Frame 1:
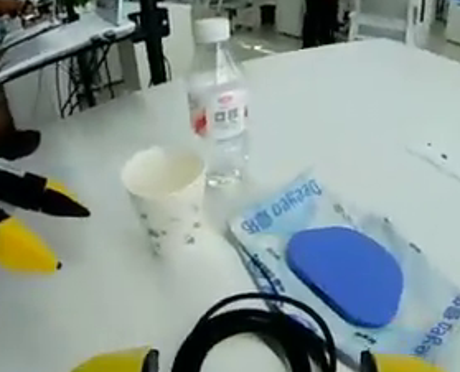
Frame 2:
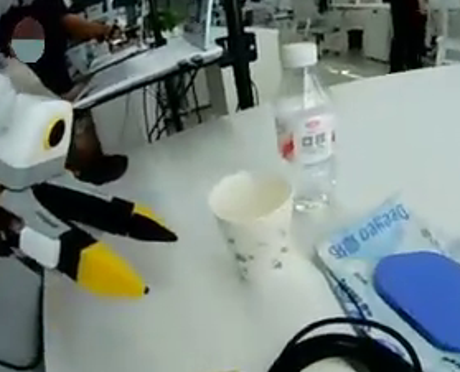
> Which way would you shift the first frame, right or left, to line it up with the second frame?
right
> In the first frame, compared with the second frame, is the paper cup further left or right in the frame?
left
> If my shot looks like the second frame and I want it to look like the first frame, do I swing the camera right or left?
right
